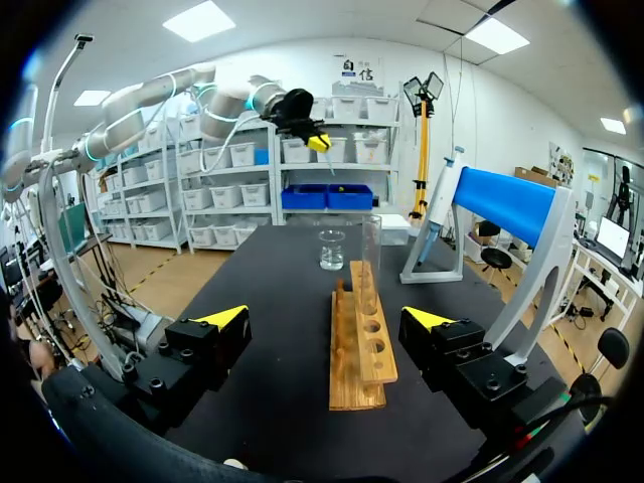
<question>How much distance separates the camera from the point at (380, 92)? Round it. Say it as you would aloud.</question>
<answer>One hundred ninety-seven centimetres</answer>
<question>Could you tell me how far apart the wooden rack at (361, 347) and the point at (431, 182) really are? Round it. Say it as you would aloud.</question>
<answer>Two hundred fifty-seven centimetres</answer>
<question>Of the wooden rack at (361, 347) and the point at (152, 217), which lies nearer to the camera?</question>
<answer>The wooden rack at (361, 347)</answer>
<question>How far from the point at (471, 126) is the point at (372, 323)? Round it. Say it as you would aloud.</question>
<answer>Two hundred ninety-seven centimetres</answer>
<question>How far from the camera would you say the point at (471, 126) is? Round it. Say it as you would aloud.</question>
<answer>Two hundred one centimetres</answer>
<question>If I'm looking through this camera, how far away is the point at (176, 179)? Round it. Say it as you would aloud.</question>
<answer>Two hundred seven centimetres</answer>
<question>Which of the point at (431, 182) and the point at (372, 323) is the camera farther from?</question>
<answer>The point at (431, 182)</answer>
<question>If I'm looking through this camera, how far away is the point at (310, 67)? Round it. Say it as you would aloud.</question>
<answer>One hundred eighty-nine centimetres</answer>
